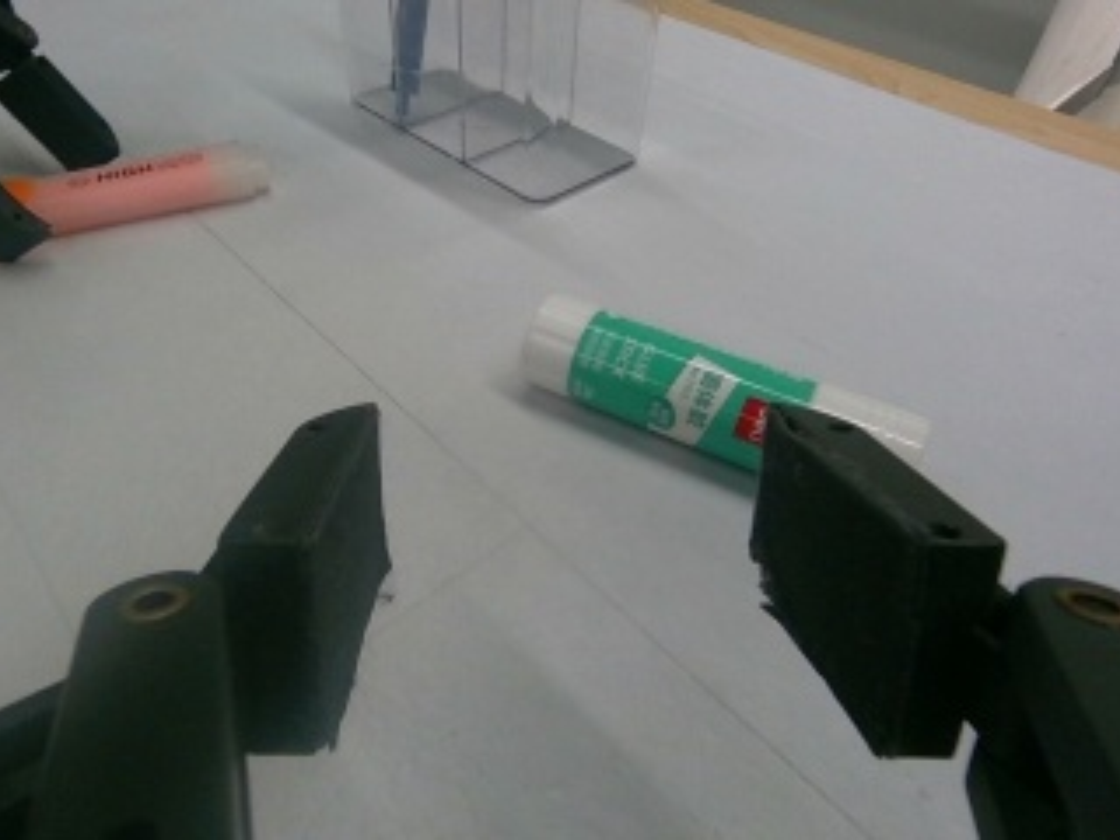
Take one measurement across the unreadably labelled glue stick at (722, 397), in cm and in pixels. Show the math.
Physical size: about 2.3 cm
Opposite edges: (705, 449), (735, 359)
Size in pixels = sqrt((735 - 705)^2 + (449 - 359)^2) = 95 px
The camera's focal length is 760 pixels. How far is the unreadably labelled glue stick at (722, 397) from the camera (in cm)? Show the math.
Depth = focal length * physical size / size in pixels = 760 * 2.3 / 95 = 18.4 cm
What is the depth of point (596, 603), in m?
0.165
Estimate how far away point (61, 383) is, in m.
0.213
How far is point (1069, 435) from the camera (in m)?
0.203
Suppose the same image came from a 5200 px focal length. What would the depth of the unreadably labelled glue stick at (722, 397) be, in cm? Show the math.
Depth = focal length * physical size / size in pixels = 5200 * 2.3 / 95 = 125.9 cm
